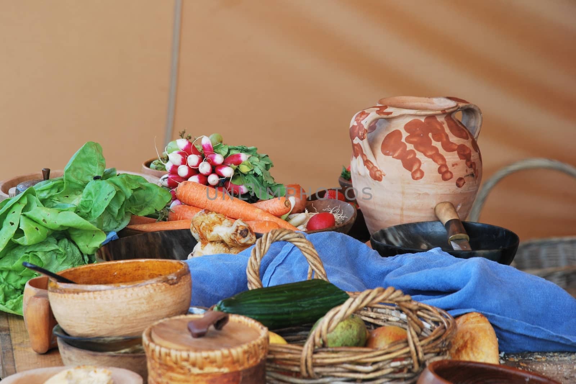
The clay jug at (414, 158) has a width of 23 cm.
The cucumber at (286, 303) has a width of 5 cm.
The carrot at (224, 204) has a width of 4 cm.
